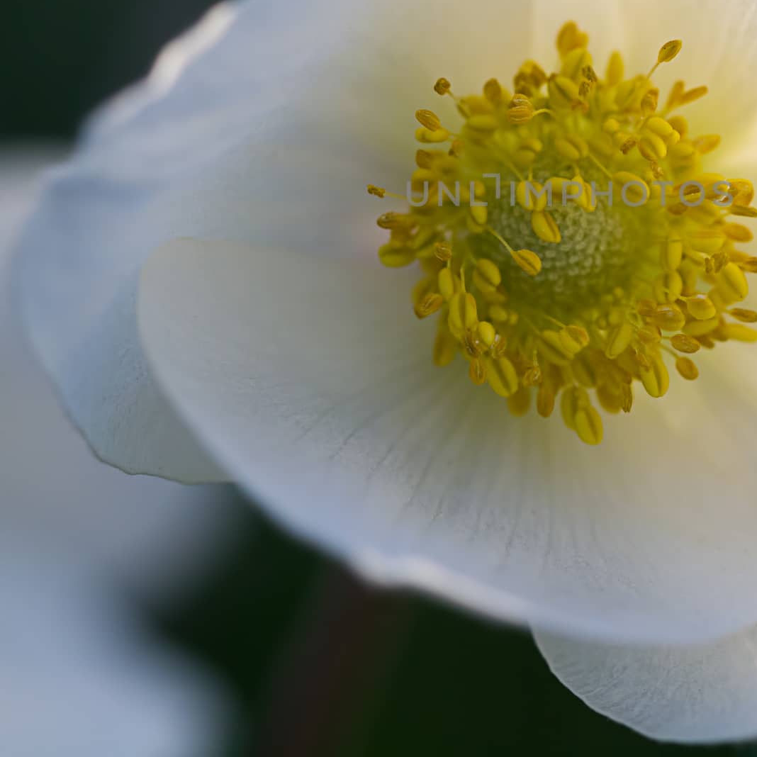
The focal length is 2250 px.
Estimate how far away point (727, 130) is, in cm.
10.6
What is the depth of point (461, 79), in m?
0.107
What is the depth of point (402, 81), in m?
0.105
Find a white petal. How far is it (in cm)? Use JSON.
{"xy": [448, 454], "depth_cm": 10.1}
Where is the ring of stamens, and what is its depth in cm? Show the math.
Pixel: (573, 237)
Opposite edges: (447, 80), (668, 386)
Size in pixels = sqrt((668 - 447)^2 + (386 - 80)^2) = 377 px
Real size: about 1.8 cm
Depth = focal length * real size / size in pixels = 2250 * 1.8 / 377 = 10.7 cm
